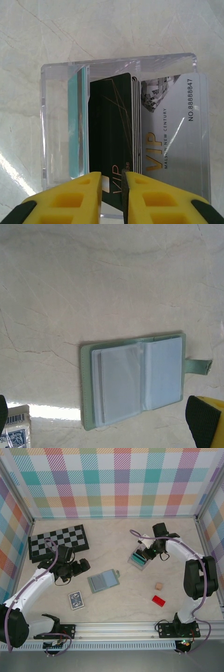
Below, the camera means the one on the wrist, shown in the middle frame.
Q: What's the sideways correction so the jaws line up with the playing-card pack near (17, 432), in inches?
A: 2.9 in left
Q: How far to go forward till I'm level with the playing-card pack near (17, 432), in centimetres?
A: about 4.8 cm
